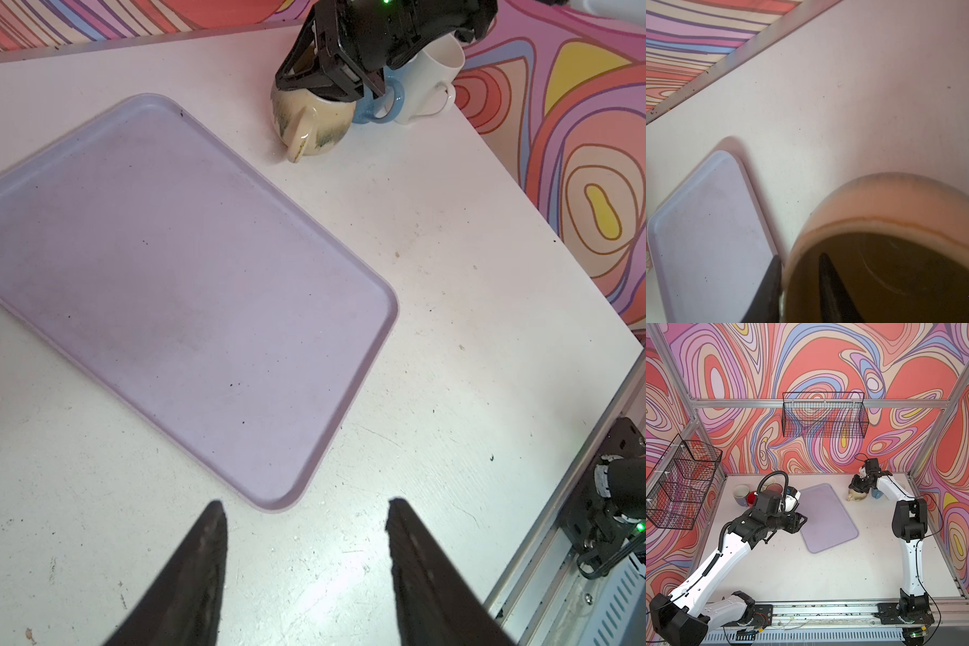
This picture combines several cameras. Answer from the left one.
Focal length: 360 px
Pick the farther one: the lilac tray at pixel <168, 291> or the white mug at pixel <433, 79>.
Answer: Of the lilac tray at pixel <168, 291> and the white mug at pixel <433, 79>, the one farther from the camera is the white mug.
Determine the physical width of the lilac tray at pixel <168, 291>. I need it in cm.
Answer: The estimated width of the lilac tray at pixel <168, 291> is 27.1 cm.
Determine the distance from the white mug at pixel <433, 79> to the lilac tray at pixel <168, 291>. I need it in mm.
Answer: Taking depth into account, the white mug at pixel <433, 79> and the lilac tray at pixel <168, 291> are 433 mm apart.
